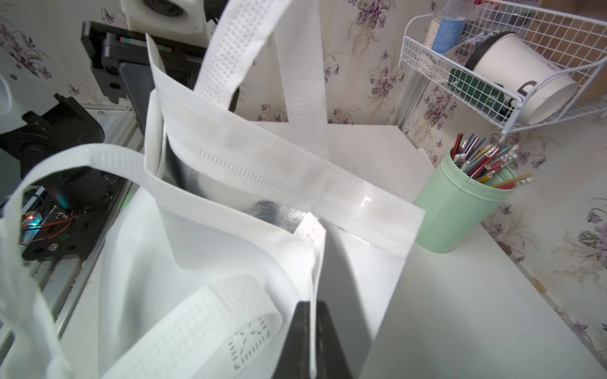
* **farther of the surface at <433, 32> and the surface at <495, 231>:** the surface at <495, 231>
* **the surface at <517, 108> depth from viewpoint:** 28.3 centimeters
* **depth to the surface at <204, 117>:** 10.3 centimeters
